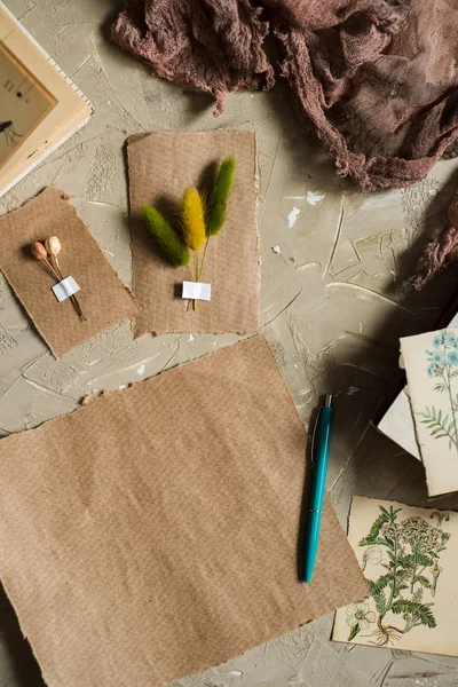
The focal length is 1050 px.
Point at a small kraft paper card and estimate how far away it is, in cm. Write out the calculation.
Location: (221, 253)
Opposite edges: (187, 132), (203, 331)
Size in the image = √((203 - 187)² + (331 - 132)²) = 200 px
Actual size ≈ 15.2 cm
Depth = focal length · actual size / size in the image = 1050 · 15.2 / 200 = 79.8 cm
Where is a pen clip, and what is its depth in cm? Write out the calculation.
Location: (314, 436)
Opposite edges: (312, 466), (318, 408)
Size in the image = √((318 - 312)² + (466 - 408)²) = 58 px
Actual size ≈ 4.5 cm
Depth = focal length · actual size / size in the image = 1050 · 4.5 / 58 = 81.5 cm
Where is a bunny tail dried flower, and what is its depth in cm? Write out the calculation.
Location: (220, 196)
Opposite edges: (211, 235), (231, 155)
Size in the image = √((231 - 211)² + (235 - 155)²) = 82 px
Actual size ≈ 6.2 cm
Depth = focal length · actual size / size in the image = 1050 · 6.2 / 82 = 79.4 cm
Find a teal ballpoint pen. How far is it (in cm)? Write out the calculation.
Location: (317, 484)
Opposite edges: (306, 581), (329, 395)
Size in the image = √((329 - 306)² + (581 - 395)²) = 187 px
Actual size ≈ 14.0 cm
Depth = focal length · actual size / size in the image = 1050 · 14.0 / 187 = 78.6 cm
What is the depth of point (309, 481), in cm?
79.0
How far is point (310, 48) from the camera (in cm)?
79.9
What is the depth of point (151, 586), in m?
0.775
